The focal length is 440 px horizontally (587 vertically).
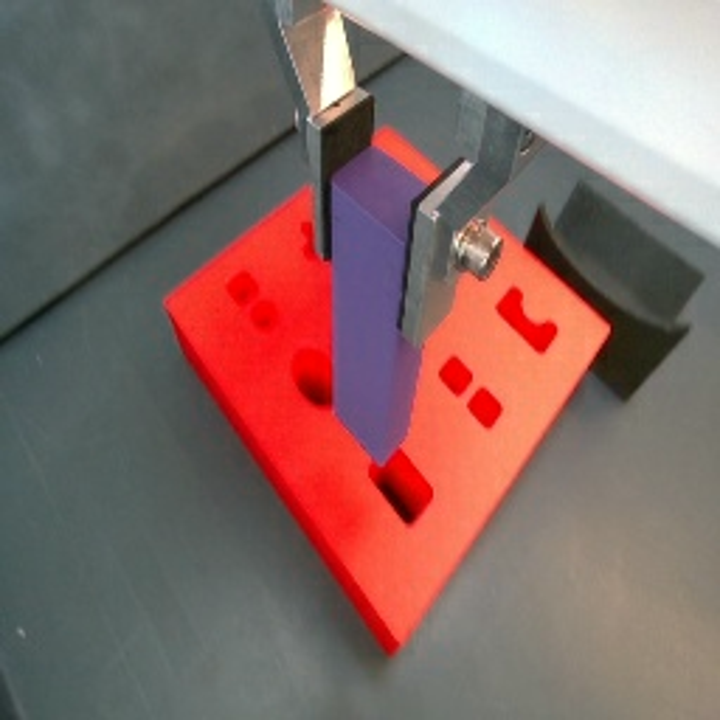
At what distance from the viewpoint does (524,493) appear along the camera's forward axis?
1.029 ft

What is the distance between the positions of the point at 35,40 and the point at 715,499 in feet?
1.853

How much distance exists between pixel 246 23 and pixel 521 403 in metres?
0.359

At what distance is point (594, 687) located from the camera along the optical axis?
26.5 cm

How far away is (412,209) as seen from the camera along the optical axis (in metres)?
0.120

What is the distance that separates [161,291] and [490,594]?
0.310 metres

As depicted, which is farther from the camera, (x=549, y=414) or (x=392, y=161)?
(x=549, y=414)

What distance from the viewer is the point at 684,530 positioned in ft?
1.010

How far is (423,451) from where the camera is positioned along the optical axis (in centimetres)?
27.1

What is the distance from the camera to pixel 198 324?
30.0 centimetres

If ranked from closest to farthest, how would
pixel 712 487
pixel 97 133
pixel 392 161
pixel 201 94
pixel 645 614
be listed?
pixel 392 161 → pixel 645 614 → pixel 712 487 → pixel 97 133 → pixel 201 94

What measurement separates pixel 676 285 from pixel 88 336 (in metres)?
0.488

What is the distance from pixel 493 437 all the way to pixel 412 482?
55mm

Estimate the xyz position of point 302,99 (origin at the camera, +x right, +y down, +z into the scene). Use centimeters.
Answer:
(-1.5, -6.0, 13.3)

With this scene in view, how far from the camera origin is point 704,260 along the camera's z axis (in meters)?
0.417

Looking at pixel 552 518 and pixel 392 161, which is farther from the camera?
pixel 552 518

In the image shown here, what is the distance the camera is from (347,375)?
0.191 m

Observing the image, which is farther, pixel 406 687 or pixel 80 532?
pixel 80 532

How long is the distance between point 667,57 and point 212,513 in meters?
0.295

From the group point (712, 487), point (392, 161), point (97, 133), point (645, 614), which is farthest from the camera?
point (97, 133)

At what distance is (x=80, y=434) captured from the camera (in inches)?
12.47

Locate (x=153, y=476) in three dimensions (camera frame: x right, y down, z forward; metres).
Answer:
(-0.139, 0.060, 0.307)

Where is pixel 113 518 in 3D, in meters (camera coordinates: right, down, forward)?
(-0.159, 0.078, 0.293)
